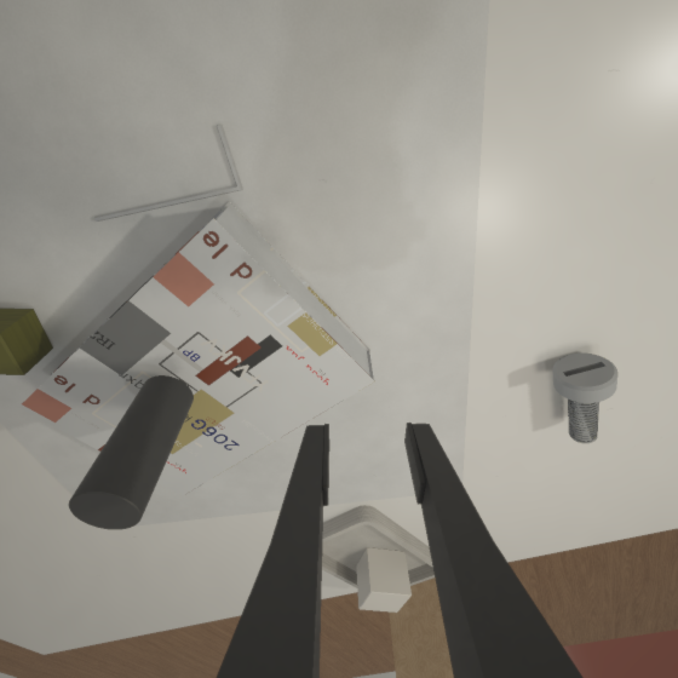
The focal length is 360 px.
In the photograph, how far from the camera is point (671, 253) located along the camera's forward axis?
0.226 m

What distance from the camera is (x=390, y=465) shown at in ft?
1.101

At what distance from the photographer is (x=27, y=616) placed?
1.710ft

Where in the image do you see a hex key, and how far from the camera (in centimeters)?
(185,197), 19.7 centimeters

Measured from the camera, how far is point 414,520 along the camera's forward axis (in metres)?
0.394

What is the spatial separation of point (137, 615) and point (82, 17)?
2.226 ft

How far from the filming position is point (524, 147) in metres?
0.191

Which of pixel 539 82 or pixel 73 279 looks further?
pixel 73 279

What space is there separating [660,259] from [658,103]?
9.3cm

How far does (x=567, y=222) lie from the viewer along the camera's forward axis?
8.41 inches

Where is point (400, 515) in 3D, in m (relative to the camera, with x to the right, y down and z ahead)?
(0.065, 0.188, 0.389)

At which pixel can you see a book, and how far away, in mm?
(216, 346), 215 mm

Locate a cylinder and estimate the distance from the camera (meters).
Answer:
(133, 457), 0.178 meters

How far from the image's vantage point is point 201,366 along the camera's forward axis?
22.3cm

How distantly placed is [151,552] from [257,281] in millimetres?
404

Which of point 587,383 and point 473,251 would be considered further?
point 587,383

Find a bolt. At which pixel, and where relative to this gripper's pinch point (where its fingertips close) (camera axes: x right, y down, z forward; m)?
(584, 386), offset (0.153, -0.003, 0.108)

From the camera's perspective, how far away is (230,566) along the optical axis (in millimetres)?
446

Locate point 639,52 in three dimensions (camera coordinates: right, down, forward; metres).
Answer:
(0.140, -0.134, 0.169)

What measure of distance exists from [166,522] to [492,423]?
343 millimetres

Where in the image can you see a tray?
[360,539]

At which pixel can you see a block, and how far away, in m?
(21,340), 0.226 m

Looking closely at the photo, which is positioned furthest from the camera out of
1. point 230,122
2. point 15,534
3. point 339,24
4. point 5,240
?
point 15,534
